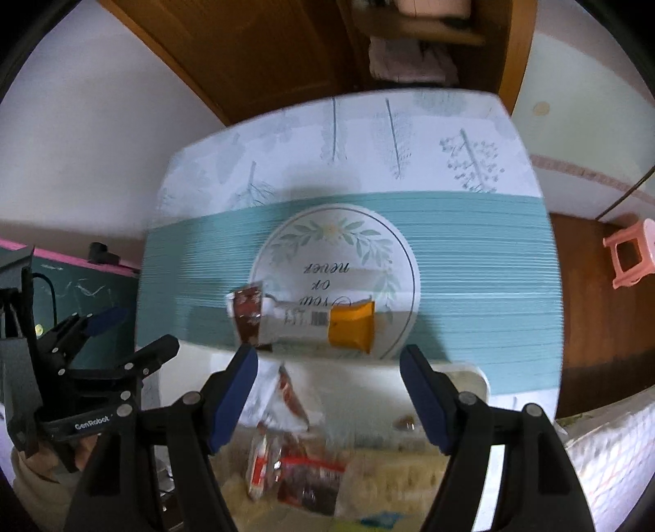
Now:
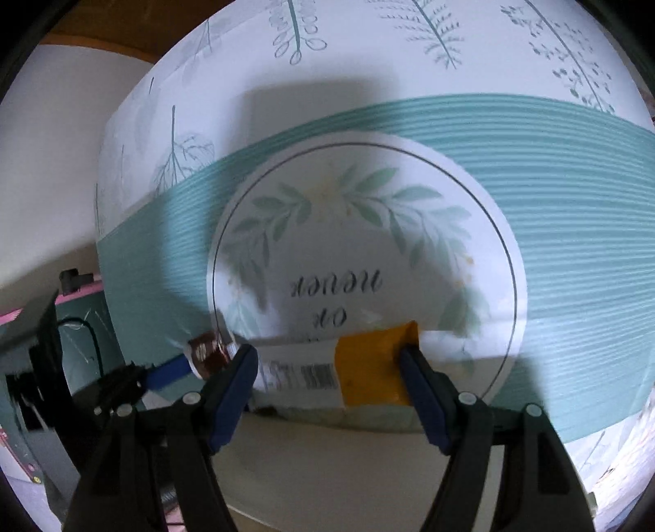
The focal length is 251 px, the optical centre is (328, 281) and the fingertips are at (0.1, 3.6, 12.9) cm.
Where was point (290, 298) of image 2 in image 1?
[302, 274]
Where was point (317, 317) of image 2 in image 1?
[314, 284]
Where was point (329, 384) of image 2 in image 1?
[324, 325]
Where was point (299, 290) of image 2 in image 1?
[308, 270]
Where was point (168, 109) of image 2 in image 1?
[248, 161]
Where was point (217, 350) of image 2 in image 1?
[254, 301]
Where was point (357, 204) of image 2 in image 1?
[344, 234]
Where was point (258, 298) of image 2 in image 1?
[284, 274]
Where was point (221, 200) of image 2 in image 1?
[276, 222]
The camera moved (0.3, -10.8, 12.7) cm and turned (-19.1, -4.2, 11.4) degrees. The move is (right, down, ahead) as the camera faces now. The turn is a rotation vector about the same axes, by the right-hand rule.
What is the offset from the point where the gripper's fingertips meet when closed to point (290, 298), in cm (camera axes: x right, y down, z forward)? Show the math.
Match in image 1: (302, 274)
Lens distortion: small
Without the rotation = (302, 274) rotated by (19.1, 4.2, -11.4) degrees = (310, 191)
Shift in y = 191 − 298 = -107 px
Pixels from centre = 191 − 281 = -90 px
Depth = (focal length × move down − pixels from centre × move ahead) / shift = (251 × (-10.8) − (-90) × 12.7) / (-107) = (-2710.8 − (-1143)) / (-107) = -1567.8 / (-107) = 14.7 cm
Right of the camera = (x − centre x) × depth / focal length = (290 − 328) × 14.7 / 251 = -2.2 cm
Down from the camera = (y − centre y) × depth / focal length = (298 − 281) × 14.7 / 251 = 1.0 cm
Offset = (right, down, depth) − fingertips = (-2.2, 1.0, 14.7) − (0.1, 3.6, 12.9) = (-2.3, -2.6, 1.8) cm
Is that point where the fingertips would close? no
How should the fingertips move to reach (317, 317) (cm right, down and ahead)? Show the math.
Match in image 1: (314, 284)
Lens distortion: small
Without the rotation = (314, 284) rotated by (19.1, 4.2, -11.4) degrees = (324, 199)
Shift in y = 199 − 317 = -118 px
Pixels from centre = 199 − 281 = -82 px
Depth = (focal length × move down − pixels from centre × move ahead) / shift = (251 × (-10.8) − (-82) × 12.7) / (-118) = (-2710.8 − (-1041.4)) / (-118) = -1669.4 / (-118) = 14.1 cm
Right of the camera = (x − centre x) × depth / focal length = (317 − 328) × 14.1 / 251 = -0.6 cm
Down from the camera = (y − centre y) × depth / focal length = (317 − 281) × 14.1 / 251 = 2.0 cm
Offset = (right, down, depth) − fingertips = (-0.6, 2.0, 14.1) − (0.1, 3.6, 12.9) = (-0.7, -1.6, 1.2) cm
Is that point where the fingertips would close? no
